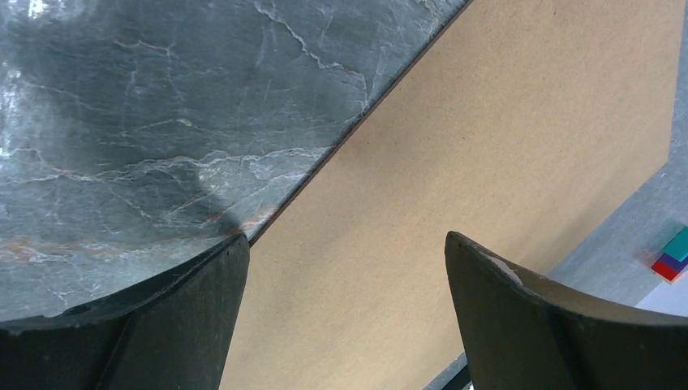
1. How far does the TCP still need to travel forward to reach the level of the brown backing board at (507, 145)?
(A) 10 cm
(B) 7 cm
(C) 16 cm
B
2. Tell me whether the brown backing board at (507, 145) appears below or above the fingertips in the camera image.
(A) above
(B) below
A
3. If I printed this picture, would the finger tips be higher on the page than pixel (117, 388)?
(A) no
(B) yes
B
